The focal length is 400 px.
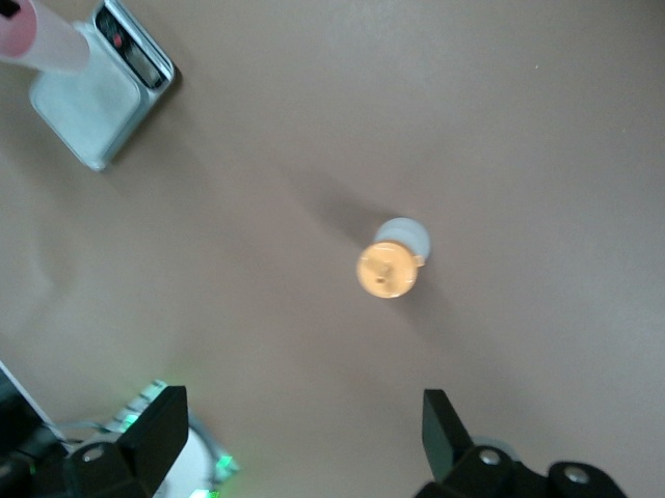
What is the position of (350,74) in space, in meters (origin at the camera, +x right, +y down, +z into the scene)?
(0.020, -0.220, 0.499)

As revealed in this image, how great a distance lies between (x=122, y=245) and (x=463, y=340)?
0.529 meters

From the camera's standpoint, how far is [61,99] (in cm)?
56.6

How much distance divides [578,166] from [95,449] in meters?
0.511

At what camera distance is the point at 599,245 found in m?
0.464

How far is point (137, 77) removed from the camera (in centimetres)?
54.5

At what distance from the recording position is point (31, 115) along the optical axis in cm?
62.8

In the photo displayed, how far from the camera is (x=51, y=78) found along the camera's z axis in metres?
0.566

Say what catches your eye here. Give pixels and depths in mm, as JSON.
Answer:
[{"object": "bottle", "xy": [394, 265], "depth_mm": 368}]

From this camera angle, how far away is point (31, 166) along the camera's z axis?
0.645m

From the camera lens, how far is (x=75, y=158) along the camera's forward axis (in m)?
0.622

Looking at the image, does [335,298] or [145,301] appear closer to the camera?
[335,298]

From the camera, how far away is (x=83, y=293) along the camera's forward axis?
0.665m

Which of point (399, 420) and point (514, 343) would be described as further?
point (399, 420)

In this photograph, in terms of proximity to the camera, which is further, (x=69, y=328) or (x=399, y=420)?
(x=69, y=328)

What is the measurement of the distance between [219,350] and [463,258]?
0.385 meters

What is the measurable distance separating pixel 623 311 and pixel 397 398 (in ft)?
0.987

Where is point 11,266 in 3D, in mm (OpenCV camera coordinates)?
(-562, 27, 693)
